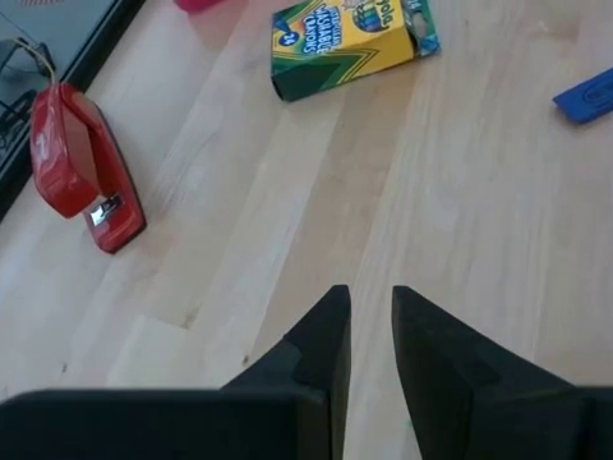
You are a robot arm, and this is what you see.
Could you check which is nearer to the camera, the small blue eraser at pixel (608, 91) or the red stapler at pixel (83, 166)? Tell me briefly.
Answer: Closer: the small blue eraser
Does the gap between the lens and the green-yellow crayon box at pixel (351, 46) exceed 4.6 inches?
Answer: Yep
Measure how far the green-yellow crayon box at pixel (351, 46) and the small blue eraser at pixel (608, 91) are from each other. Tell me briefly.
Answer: Close to 6.0 inches.
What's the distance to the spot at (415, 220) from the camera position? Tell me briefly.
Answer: Looks like 8.9 inches.
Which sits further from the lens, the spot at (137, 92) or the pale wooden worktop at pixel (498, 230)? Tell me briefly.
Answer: The spot at (137, 92) is the more distant one.
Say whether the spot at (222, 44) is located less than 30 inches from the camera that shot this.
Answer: Yep
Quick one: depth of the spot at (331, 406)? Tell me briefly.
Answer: Maybe 2.5 inches.
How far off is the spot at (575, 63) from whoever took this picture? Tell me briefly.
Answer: 9.0 inches, roughly.
